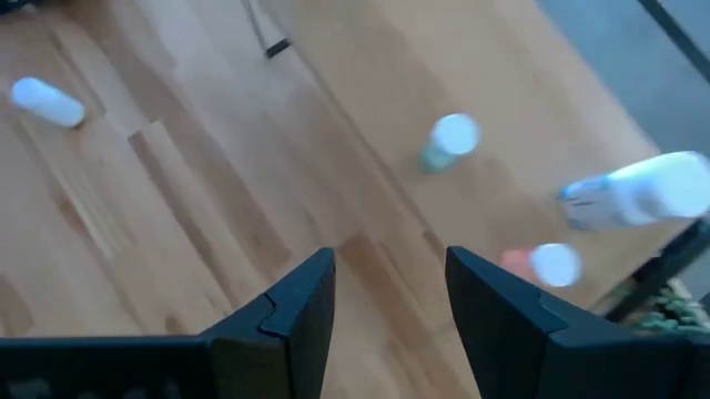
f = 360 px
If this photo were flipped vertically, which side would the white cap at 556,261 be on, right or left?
right

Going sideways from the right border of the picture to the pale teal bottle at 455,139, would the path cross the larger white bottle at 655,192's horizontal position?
yes

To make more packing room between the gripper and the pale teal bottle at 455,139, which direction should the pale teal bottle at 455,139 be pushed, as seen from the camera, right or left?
right

